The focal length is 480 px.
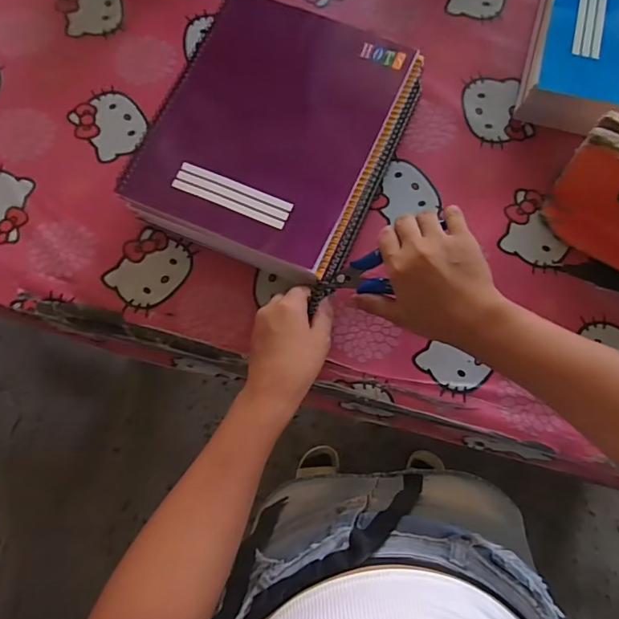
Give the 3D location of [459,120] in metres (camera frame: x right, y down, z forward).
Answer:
(0.166, -0.204, 0.521)

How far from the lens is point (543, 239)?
471 mm

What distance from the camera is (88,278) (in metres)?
0.517

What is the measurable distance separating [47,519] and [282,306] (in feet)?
4.162

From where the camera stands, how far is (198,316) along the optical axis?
49.3 centimetres

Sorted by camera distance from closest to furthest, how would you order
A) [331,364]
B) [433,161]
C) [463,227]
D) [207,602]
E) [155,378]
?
[207,602], [463,227], [331,364], [433,161], [155,378]

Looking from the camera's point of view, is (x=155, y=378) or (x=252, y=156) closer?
(x=252, y=156)

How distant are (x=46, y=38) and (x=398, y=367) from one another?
1.772 ft

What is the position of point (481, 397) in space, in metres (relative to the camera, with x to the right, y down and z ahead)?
(0.165, 0.085, 0.439)

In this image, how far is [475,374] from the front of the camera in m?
0.442

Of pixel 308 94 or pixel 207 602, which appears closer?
pixel 207 602

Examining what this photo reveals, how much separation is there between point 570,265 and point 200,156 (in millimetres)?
373

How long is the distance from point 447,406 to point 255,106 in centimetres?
34.1

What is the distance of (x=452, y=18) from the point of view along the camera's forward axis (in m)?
0.555

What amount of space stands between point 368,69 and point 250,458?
382 millimetres

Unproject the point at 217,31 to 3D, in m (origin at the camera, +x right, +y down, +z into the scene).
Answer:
(-0.084, -0.268, 0.502)

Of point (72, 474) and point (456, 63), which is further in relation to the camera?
point (72, 474)

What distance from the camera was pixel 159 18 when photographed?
0.596 m

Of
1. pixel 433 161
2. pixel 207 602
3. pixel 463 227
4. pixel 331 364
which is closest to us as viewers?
pixel 207 602

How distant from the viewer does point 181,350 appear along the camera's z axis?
0.491 metres

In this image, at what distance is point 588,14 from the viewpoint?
46.8 cm

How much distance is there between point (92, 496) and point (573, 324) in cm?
128.0

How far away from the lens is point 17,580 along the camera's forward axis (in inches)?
51.58
